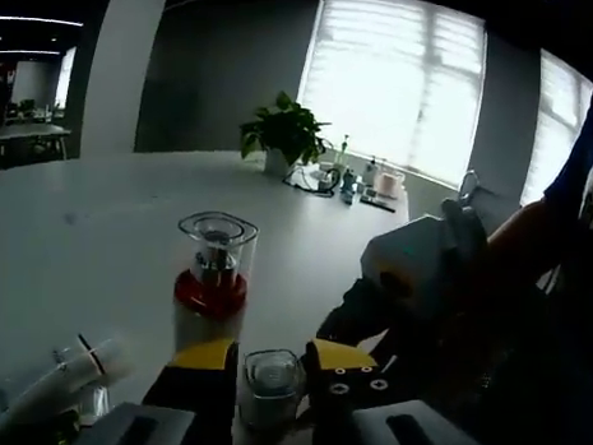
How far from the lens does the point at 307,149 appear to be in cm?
113.7

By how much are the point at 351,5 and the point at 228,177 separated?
2.327 meters

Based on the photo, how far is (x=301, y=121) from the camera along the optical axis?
1.096m

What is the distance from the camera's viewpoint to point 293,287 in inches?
15.72

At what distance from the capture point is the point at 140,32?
74.07 inches

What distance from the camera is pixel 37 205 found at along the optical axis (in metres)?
0.379

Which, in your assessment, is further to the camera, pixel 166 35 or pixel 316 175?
pixel 166 35

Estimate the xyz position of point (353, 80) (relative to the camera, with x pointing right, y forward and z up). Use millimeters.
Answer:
(549, 2167, 1271)

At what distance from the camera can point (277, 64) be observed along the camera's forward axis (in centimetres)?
232.5

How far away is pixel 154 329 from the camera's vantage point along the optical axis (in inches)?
9.67

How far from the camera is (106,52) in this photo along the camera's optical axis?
1674 millimetres

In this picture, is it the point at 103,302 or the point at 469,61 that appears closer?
the point at 103,302

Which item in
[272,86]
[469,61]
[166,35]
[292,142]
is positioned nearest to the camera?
[292,142]

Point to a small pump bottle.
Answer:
[270, 384]

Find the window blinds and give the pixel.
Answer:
(395, 87)

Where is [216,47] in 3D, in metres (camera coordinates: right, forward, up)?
(-0.858, 2.481, 1.982)

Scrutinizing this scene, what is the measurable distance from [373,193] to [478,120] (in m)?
1.461

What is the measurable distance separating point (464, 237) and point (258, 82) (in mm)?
2730

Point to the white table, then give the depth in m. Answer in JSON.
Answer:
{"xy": [38, 253], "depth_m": 0.266}

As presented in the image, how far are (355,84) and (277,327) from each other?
2.379 meters
